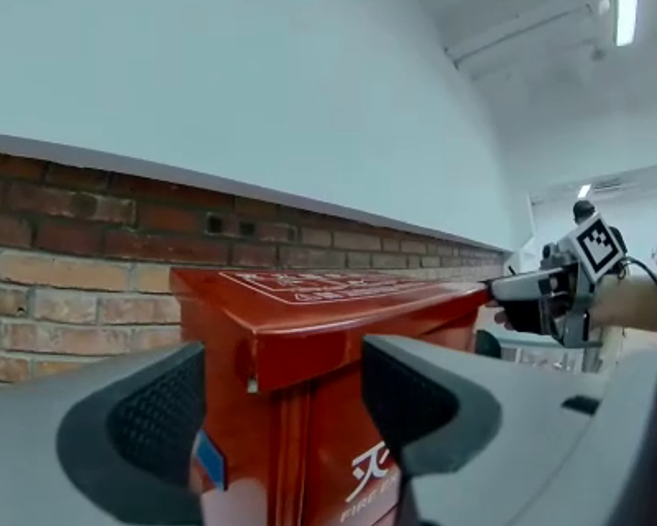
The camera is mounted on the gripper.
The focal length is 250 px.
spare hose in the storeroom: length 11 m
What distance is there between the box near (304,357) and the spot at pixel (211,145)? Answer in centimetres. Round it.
34
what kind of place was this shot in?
It's indoors, beside a wall with exposed brick below and a plain pale surface above.
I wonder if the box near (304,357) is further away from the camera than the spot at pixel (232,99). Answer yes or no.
No.
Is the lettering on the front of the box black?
No, it's white.
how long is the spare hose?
The spare hose is 11 m long.
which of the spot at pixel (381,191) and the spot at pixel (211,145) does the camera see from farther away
spot at pixel (381,191)
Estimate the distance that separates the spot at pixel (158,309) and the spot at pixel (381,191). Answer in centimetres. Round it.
59
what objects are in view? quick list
Red box, brick wall, gripper jaws, another gripper with a square marker, person's arm, ceiling lights
